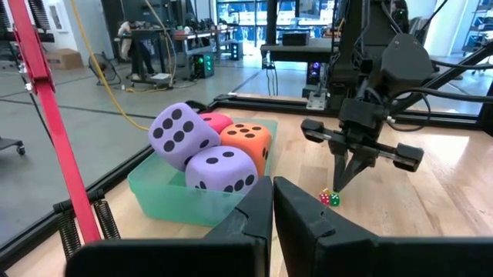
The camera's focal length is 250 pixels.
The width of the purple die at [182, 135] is 77 mm.
